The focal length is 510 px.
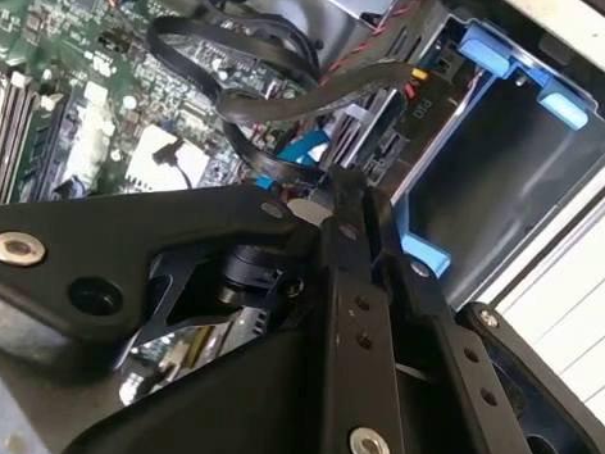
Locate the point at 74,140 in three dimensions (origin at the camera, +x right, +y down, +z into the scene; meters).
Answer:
(-0.153, -0.059, 0.352)

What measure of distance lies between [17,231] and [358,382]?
0.178 feet

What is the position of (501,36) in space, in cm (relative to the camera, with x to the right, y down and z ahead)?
(6.2, -5.9, 15.2)

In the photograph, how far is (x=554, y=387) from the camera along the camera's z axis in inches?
3.94

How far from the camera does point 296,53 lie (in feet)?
0.965

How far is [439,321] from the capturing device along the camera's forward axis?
10.1 centimetres

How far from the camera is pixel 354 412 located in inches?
2.76

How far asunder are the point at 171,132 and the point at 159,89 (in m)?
0.028

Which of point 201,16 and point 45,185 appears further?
point 45,185

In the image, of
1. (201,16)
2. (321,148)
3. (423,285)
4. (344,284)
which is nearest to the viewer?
(344,284)

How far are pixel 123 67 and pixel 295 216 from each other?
24.7 centimetres

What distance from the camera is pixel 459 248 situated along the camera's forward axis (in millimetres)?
229

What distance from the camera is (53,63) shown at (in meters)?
0.329

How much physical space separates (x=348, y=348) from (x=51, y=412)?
1.65 inches

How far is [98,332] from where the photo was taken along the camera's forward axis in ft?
0.224

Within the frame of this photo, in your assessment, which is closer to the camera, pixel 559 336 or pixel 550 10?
pixel 550 10

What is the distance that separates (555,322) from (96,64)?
372 millimetres

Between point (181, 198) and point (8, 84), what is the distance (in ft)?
0.968

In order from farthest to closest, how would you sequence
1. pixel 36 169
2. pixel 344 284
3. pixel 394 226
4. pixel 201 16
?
pixel 36 169
pixel 201 16
pixel 394 226
pixel 344 284

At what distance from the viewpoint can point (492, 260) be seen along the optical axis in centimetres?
19.4

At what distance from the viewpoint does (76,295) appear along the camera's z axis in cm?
7.3

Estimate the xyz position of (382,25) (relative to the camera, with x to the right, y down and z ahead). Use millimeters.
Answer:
(34, -85, 210)

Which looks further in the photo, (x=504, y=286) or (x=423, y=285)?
(x=504, y=286)
